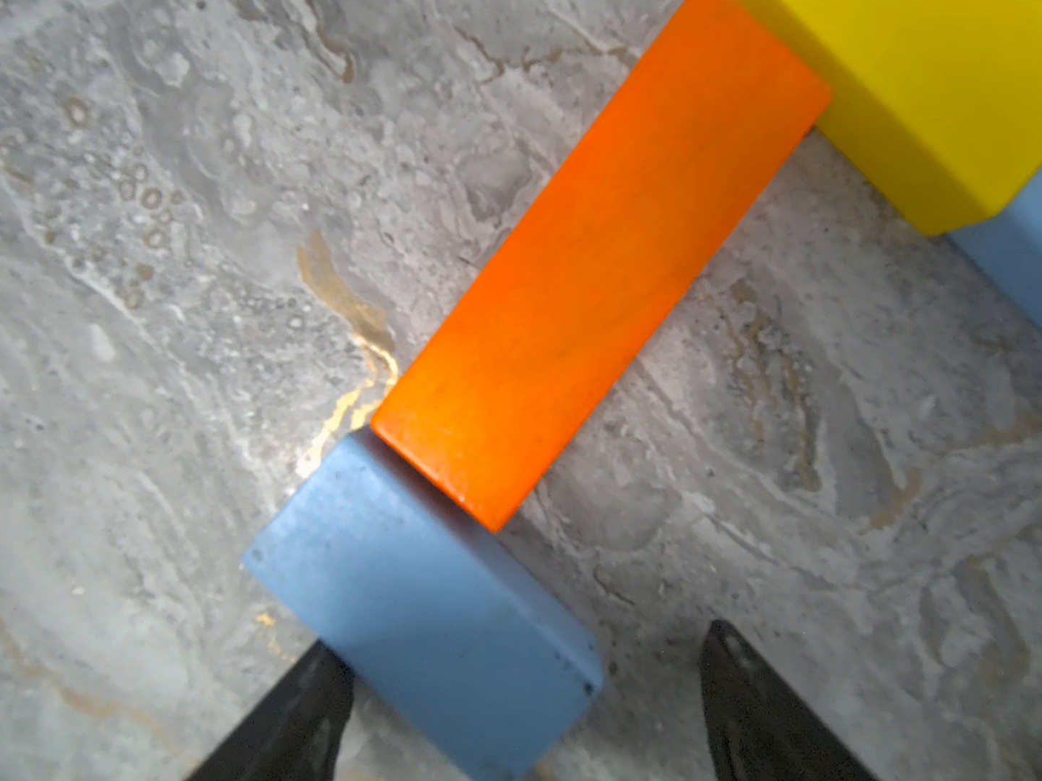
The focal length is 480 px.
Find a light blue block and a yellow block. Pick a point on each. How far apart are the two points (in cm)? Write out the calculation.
Light blue block: at (432, 612), depth ≈ 8.3 cm
Yellow block: at (932, 82), depth ≈ 7.8 cm
Offset across the image ≈ 11.6 cm
Depth offset = 8.3 - 7.8 = 0.5 cm
Total distance = sqrt(offset across the image^2 + depth offset^2) = sqrt(11.6^2 + 0.5^2) = 11.6 cm
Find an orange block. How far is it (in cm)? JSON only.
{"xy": [596, 254], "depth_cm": 8.0}
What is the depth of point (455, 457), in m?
0.08
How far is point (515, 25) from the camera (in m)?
0.09
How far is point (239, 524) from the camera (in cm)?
9.6
